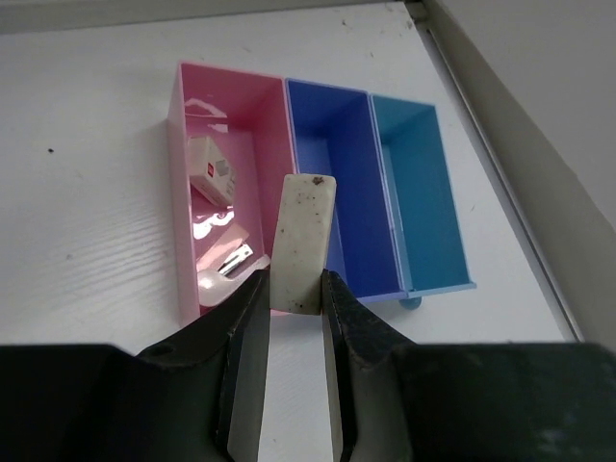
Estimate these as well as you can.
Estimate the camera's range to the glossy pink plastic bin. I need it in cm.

29.1 cm.

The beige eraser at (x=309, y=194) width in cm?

2.0 cm.

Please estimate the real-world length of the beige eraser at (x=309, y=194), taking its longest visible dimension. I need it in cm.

5.4 cm.

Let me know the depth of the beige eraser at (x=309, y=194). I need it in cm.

14.7 cm.

